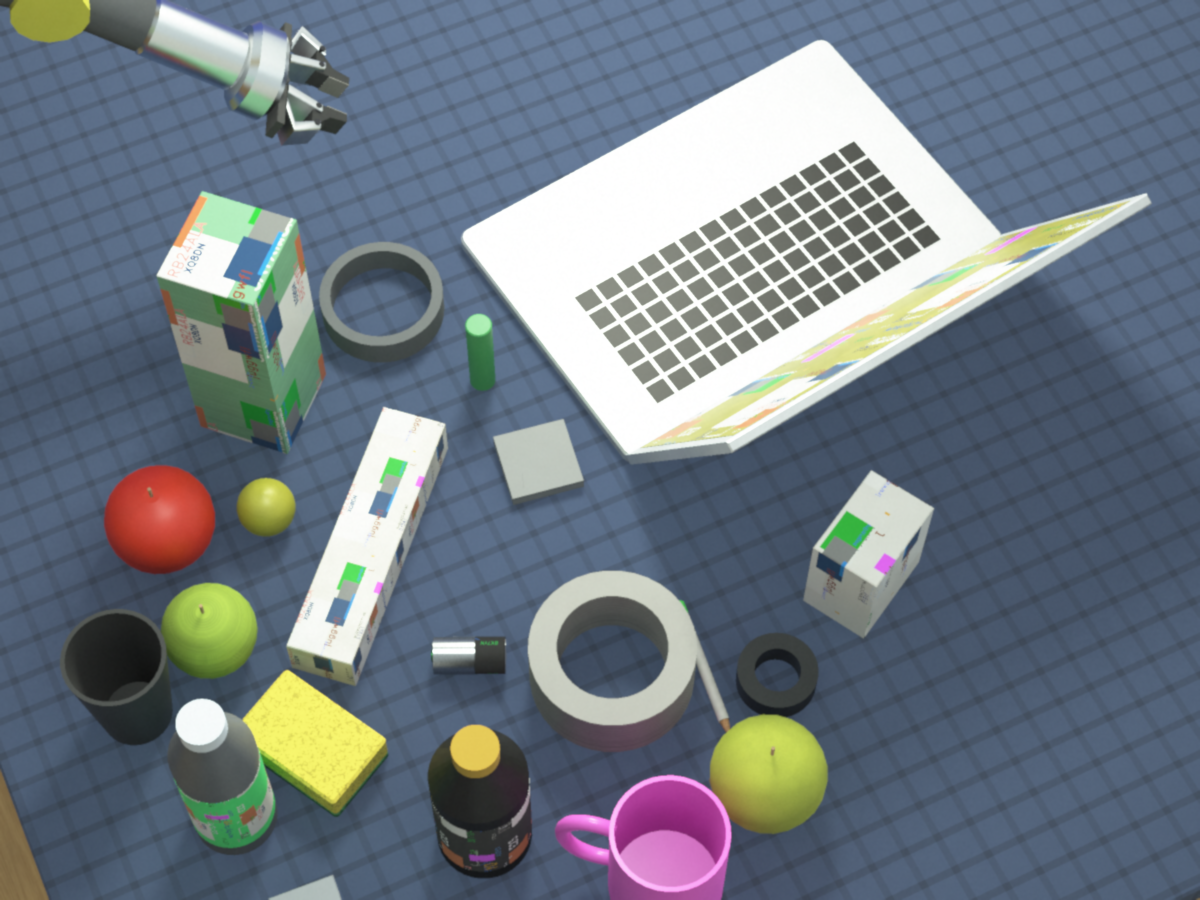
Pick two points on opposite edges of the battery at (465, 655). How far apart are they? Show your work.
Actual size ≈ 5.1 cm
Opposite edges: (431, 655), (505, 655)
Size in the image = 505 - 431 = 74 px
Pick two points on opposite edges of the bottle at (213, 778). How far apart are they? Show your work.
Actual size ≈ 5.4 cm
Opposite edges: (179, 790), (262, 762)
Size in the image = sqrt((262 - 179)^2 + (790 - 762)^2) = 88 px
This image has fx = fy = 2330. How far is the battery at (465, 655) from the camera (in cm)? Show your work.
Depth = focal length * actual size / size in the image = 2330 * 5.1 / 74 = 160.6 cm
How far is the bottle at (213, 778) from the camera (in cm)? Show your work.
Depth = focal length * actual size / size in the image = 2330 * 5.4 / 88 = 143.0 cm
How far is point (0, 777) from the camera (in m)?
2.57
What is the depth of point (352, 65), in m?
1.88
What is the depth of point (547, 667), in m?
1.57
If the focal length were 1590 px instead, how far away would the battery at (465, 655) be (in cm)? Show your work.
Depth = focal length * actual size / size in the image = 1590 * 5.1 / 74 = 109.6 cm
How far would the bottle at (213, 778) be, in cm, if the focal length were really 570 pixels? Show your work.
Depth = focal length * actual size / size in the image = 570 * 5.4 / 88 = 35.0 cm
